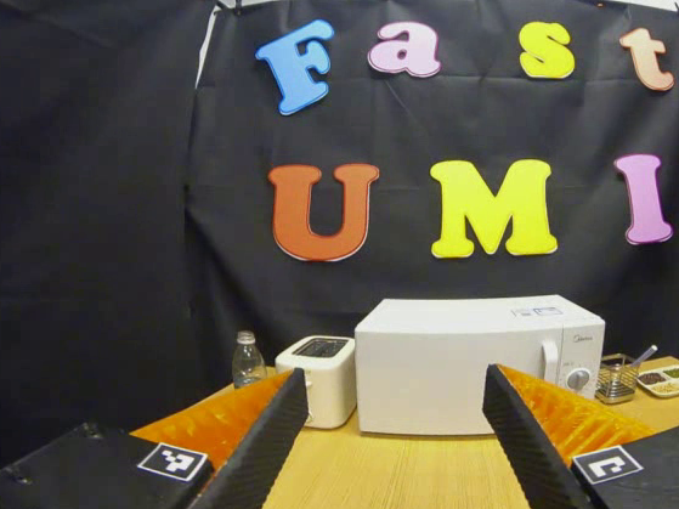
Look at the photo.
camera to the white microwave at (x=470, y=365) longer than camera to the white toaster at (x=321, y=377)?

No.

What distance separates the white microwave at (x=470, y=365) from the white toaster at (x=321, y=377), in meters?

0.24m.

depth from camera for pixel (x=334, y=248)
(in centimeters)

104cm.

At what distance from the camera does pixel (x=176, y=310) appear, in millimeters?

1034mm.

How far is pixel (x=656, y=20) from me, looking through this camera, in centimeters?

78cm.

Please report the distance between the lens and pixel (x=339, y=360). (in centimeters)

65cm.

